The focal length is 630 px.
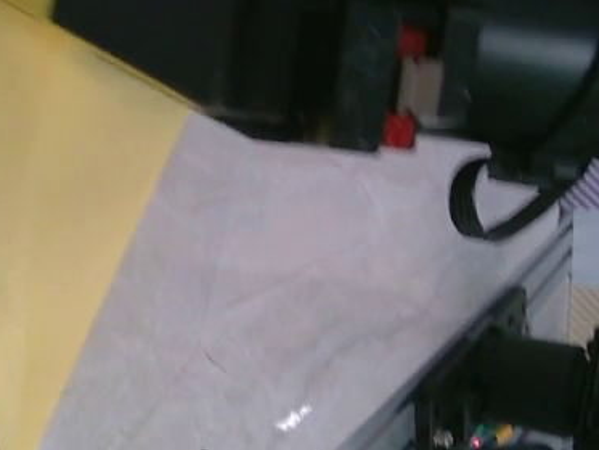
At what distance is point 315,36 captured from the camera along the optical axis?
12.0 cm

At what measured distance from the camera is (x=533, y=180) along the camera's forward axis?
0.149m

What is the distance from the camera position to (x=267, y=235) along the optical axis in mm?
236

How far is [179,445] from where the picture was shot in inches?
7.99

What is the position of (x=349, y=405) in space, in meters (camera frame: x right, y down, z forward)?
(0.024, 0.087, 0.302)

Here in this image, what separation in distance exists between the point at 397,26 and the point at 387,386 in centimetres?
26.6

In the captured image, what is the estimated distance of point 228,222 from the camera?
216mm

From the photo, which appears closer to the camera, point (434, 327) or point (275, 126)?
point (275, 126)

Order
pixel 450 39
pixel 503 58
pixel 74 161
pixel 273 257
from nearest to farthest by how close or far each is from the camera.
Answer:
pixel 450 39, pixel 503 58, pixel 74 161, pixel 273 257

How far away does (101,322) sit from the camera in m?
0.173

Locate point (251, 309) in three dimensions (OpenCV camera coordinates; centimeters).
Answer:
(-1.8, 3.1, 23.1)

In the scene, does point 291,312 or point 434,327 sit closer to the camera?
point 291,312

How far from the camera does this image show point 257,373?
0.776ft

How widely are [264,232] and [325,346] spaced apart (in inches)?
2.81

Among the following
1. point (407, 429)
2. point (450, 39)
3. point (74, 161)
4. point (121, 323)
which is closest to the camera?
point (450, 39)

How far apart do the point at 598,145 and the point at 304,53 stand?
70 mm

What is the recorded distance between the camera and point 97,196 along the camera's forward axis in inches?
6.50

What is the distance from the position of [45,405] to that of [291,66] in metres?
0.106

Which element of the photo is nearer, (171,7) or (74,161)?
(171,7)

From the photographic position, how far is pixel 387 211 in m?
0.319

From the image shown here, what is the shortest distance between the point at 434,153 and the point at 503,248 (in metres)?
0.164

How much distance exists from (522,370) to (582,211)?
340 millimetres

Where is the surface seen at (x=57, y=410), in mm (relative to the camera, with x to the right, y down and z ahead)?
(-64, 49, 162)
